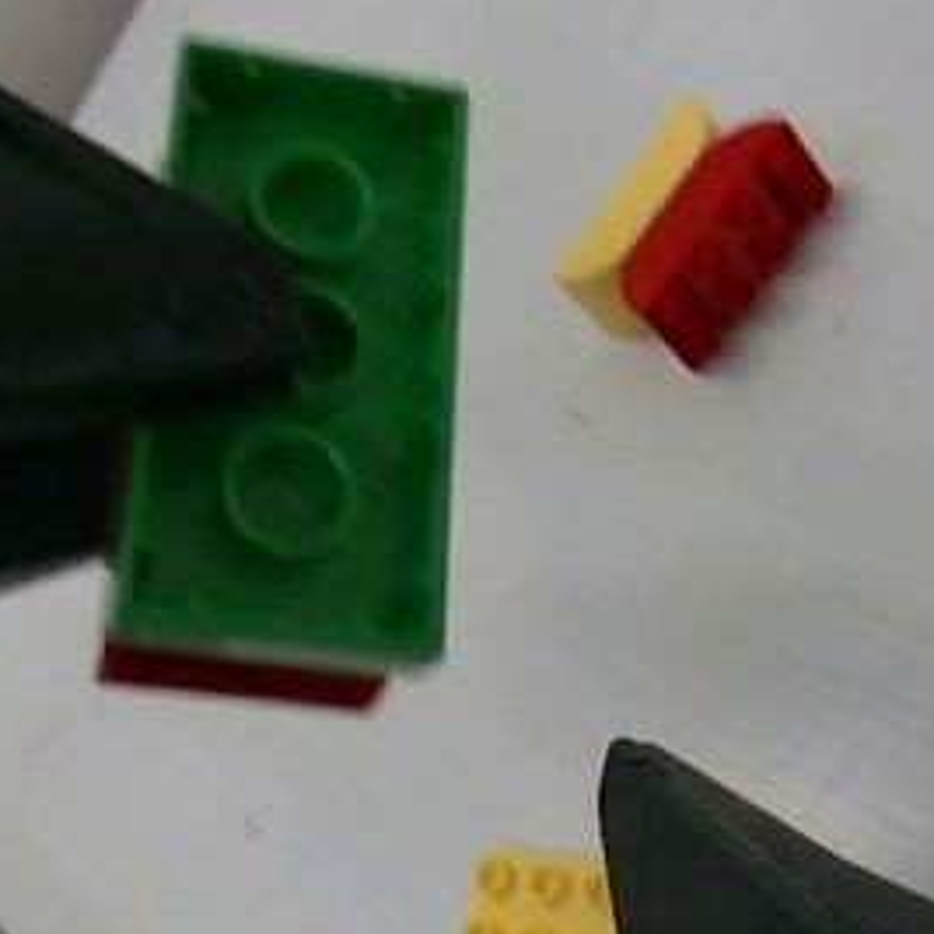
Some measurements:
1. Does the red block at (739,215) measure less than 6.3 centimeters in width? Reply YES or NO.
YES.
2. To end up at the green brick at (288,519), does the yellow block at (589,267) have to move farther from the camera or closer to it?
Closer.
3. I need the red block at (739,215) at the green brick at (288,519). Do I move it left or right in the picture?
Left.
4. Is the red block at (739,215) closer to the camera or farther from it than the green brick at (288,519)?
Farther.
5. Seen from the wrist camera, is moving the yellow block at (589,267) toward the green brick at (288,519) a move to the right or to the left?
Left.
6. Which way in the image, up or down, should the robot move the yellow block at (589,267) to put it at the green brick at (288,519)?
Down.
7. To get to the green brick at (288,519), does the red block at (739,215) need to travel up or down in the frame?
Down.
